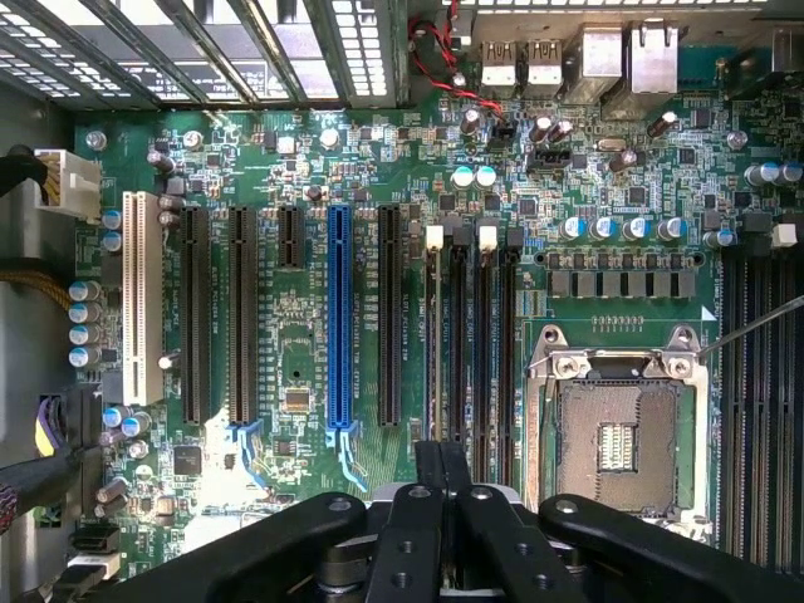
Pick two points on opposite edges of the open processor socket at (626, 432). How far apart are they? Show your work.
True span ≈ 7.7 cm
Endpoints: (526, 433), (707, 432)
Span in pixels = √((707 − 526)² + (433 − 432)²) = 181 px
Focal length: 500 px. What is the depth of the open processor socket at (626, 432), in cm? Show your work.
Depth = focal length × true span / span in pixels = 500 × 7.7 / 181 = 21.3 cm
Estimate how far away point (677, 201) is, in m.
0.206
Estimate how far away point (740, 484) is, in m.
0.205
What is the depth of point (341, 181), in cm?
20.9
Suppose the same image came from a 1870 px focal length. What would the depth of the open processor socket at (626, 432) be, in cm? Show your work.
Depth = focal length × true span / span in pixels = 1870 × 7.7 / 181 = 79.6 cm
